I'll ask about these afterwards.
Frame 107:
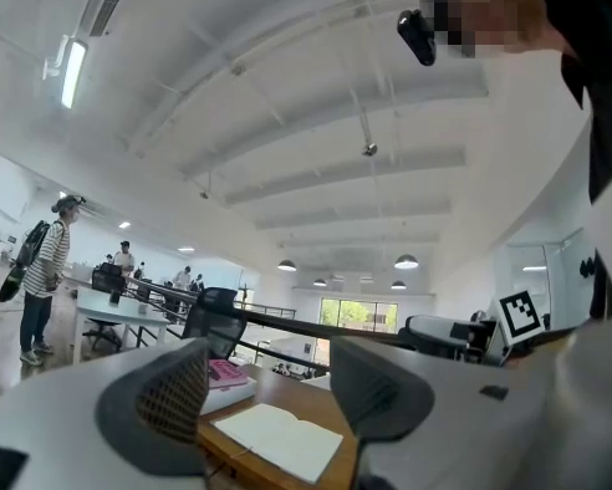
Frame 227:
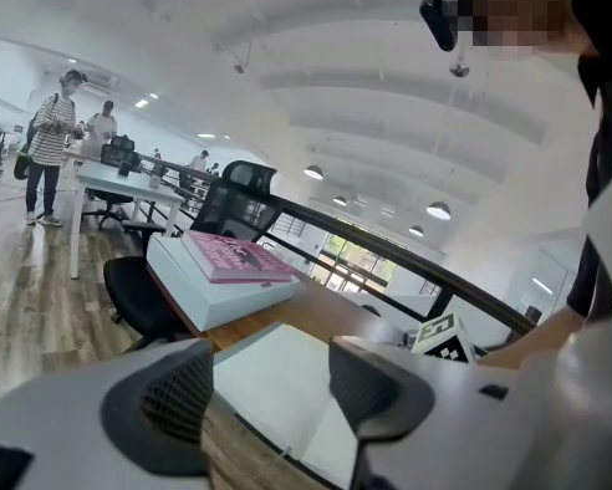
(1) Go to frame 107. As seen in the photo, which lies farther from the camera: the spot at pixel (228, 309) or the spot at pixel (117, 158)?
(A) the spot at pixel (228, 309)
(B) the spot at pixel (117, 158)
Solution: (B) the spot at pixel (117, 158)
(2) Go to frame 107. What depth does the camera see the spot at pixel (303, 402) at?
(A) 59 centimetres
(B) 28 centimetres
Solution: (A) 59 centimetres
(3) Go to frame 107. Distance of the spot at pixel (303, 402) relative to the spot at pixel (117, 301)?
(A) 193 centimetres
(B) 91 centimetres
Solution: (A) 193 centimetres
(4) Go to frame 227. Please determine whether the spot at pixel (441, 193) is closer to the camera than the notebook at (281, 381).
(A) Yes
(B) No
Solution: (B) No
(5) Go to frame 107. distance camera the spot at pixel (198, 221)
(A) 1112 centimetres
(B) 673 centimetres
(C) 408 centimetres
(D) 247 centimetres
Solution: (C) 408 centimetres
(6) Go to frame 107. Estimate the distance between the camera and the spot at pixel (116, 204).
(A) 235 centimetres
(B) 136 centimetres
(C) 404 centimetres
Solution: (A) 235 centimetres
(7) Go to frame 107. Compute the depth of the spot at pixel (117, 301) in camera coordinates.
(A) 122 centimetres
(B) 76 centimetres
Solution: (A) 122 centimetres
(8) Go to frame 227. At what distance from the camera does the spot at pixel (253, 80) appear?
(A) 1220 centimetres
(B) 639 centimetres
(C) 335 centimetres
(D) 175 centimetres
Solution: (C) 335 centimetres
